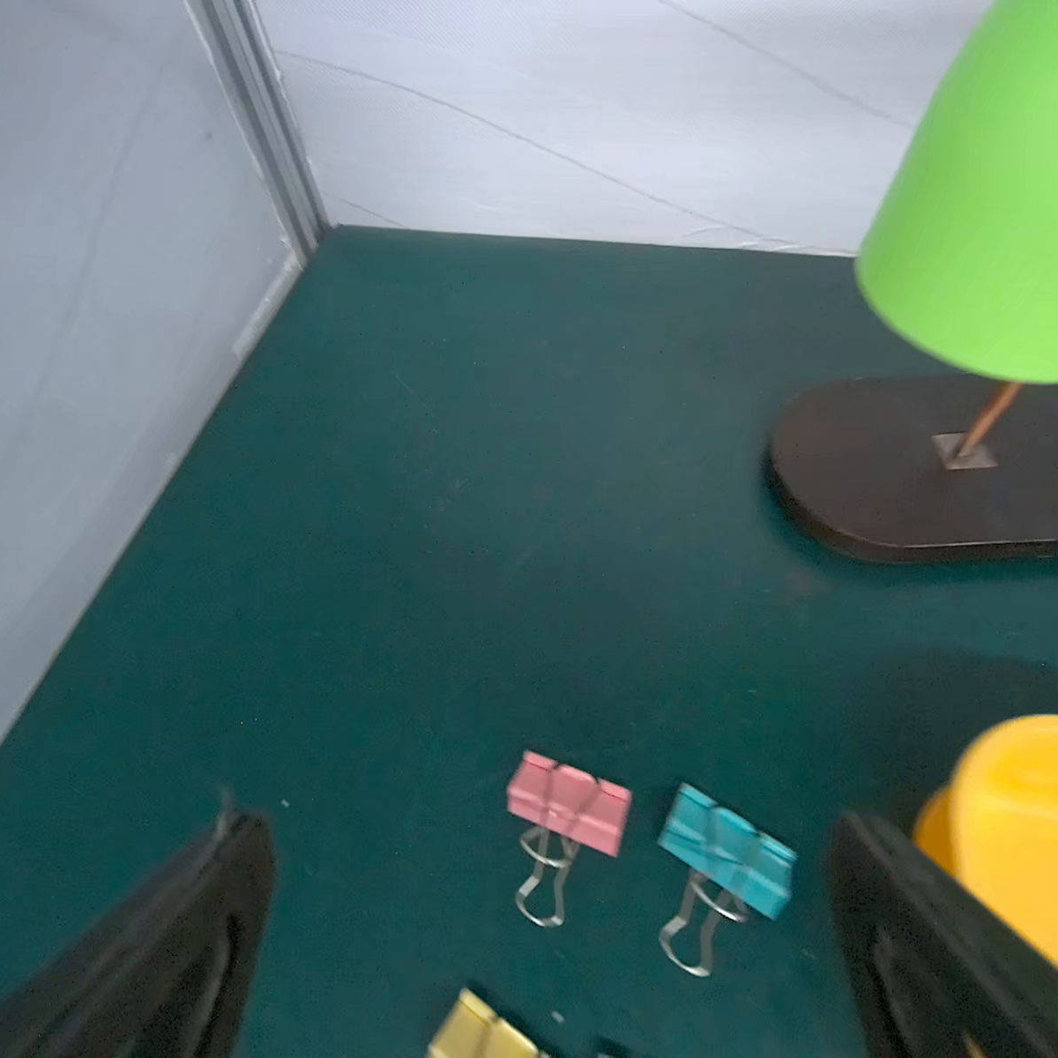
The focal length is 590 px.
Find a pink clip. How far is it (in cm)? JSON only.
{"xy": [555, 795], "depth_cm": 26.8}
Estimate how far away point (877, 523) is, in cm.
32.3
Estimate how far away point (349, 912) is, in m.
0.260
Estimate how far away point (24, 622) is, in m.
0.353
